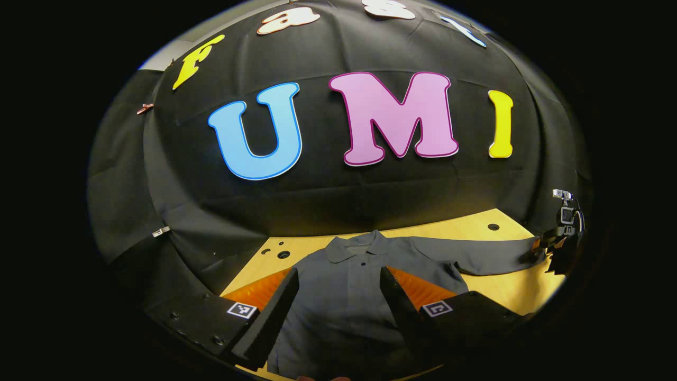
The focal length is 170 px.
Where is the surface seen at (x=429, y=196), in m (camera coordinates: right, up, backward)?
(0.311, -0.006, -0.515)

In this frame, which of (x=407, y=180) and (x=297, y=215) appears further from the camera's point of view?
(x=297, y=215)

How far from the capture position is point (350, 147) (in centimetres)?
44.4

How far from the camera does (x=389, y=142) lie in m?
0.424

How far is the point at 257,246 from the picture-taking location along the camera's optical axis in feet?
2.399

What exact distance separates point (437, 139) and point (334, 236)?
0.556 meters

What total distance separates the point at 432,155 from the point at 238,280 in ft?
2.632

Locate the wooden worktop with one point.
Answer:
(508, 288)

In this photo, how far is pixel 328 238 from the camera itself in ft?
2.218

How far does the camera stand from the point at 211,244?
1.984 feet

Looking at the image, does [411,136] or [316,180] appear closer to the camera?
[411,136]

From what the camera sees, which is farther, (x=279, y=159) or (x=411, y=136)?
(x=279, y=159)

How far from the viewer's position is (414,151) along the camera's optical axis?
1.421ft

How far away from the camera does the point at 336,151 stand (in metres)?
0.456

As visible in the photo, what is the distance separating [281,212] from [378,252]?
1.270 ft

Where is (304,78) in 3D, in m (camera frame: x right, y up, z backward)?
(-0.091, 0.363, -0.357)

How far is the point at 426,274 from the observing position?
14.52 inches

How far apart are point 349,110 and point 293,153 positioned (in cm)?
20.8
